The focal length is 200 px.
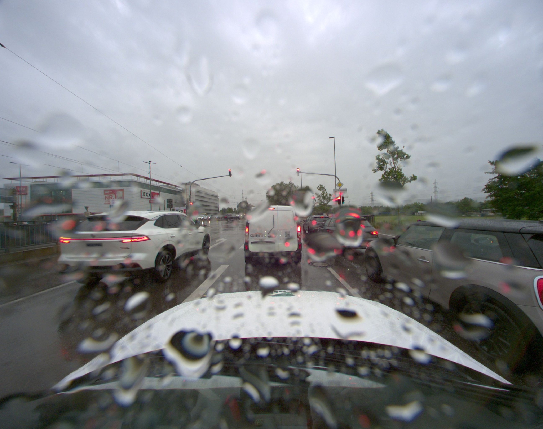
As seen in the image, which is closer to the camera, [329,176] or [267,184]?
[267,184]

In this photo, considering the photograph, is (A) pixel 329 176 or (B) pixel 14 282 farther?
(A) pixel 329 176

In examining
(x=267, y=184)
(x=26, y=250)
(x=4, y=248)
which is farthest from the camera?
(x=26, y=250)

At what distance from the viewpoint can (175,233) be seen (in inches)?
205

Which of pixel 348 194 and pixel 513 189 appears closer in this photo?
pixel 348 194

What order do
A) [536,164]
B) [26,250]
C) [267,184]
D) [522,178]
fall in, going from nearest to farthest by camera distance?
[267,184] → [26,250] → [536,164] → [522,178]

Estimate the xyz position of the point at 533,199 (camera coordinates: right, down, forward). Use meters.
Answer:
(35.01, -1.83, 27.53)

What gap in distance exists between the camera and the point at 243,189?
5.81 meters

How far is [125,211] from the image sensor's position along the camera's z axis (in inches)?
174

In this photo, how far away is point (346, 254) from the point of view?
284 inches

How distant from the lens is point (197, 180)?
23220mm

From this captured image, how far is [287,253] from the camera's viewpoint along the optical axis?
583cm

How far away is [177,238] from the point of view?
5.21m

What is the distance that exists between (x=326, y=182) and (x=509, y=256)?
2190cm

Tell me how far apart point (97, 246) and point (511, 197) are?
44316mm

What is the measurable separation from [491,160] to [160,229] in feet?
145

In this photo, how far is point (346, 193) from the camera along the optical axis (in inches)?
906

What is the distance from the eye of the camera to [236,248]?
572 centimetres

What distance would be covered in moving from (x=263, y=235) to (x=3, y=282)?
26.1 feet

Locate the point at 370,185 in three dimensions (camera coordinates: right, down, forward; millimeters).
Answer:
(10286, -3014, 21946)

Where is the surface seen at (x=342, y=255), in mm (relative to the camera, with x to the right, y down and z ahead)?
(2423, 1503, 7369)

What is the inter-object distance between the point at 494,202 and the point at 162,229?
1738 inches

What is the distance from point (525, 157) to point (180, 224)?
46026mm
